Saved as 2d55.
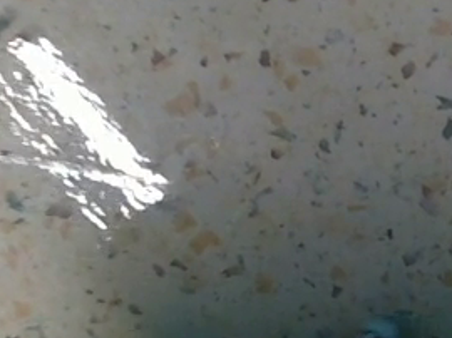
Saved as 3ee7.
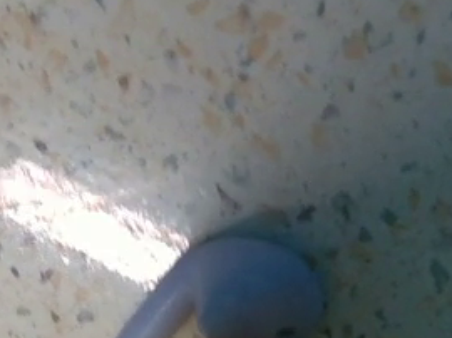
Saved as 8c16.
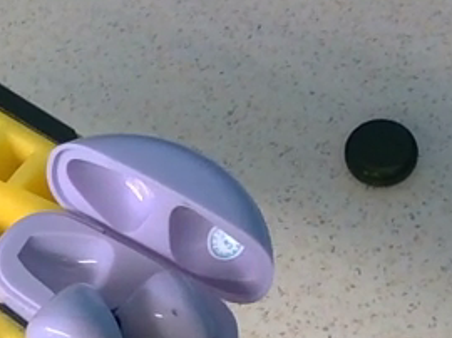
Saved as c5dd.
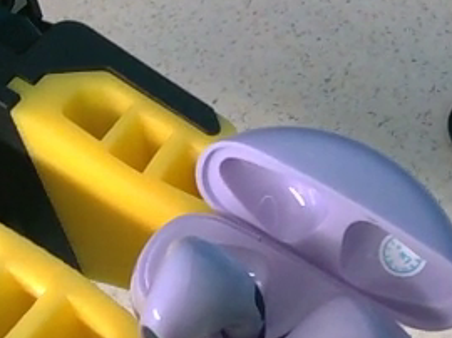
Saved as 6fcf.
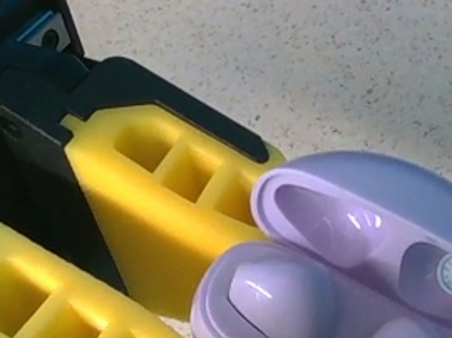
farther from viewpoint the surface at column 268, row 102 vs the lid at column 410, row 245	surface at column 268, row 102
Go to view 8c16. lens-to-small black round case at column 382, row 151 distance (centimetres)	43.4
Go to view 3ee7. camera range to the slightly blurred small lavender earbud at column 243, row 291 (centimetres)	8.8
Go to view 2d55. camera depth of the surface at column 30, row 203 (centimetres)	10.3
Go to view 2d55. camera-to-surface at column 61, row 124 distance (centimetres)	10.0
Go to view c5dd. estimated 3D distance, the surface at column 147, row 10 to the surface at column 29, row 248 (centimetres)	47.6
